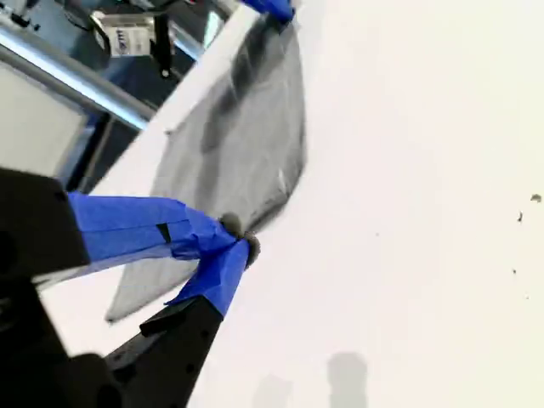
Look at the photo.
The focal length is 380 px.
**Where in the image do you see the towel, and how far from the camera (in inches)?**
(x=230, y=162), 13.9 inches

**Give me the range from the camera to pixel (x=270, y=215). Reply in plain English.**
Looks like 10.5 inches.

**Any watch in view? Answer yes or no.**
No

